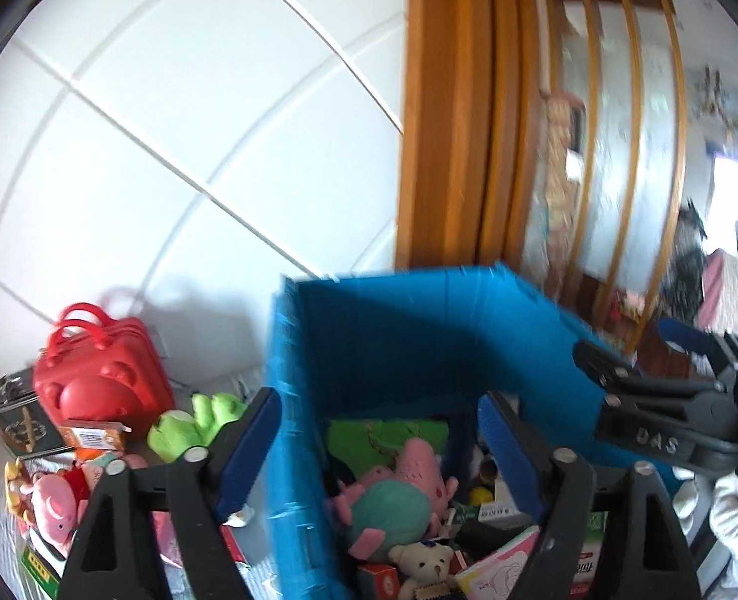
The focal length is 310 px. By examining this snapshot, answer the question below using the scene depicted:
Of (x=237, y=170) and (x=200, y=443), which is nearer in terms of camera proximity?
(x=200, y=443)

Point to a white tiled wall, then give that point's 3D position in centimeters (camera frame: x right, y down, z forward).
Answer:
(180,124), at (-35.4, -33.0, 42.2)

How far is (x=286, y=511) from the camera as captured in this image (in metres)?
0.150

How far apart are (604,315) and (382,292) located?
3.867 feet

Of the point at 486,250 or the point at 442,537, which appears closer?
the point at 442,537

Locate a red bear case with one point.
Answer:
(100,373)

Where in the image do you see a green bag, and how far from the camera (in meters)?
(379, 438), 0.457 meters

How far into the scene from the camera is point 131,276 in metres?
0.476

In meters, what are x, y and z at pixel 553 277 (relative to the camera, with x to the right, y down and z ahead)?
(0.724, -0.095, 1.048)

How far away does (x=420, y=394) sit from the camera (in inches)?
24.19

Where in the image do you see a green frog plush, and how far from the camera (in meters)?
(190, 423), 0.409 meters

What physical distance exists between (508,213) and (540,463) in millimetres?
914

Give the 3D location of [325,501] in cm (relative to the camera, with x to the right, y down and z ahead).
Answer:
(-3.8, 17.2, 21.9)

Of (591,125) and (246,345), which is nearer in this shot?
(246,345)

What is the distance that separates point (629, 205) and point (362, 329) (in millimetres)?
1193

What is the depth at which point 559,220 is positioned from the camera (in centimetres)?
95.1

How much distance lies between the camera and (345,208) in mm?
698

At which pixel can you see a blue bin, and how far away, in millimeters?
[428, 333], 560 millimeters

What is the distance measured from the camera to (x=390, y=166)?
28.13 inches

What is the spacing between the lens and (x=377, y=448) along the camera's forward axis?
0.446 meters

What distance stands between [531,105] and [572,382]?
806 mm

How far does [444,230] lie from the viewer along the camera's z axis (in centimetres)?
74.8

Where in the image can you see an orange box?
(95,435)
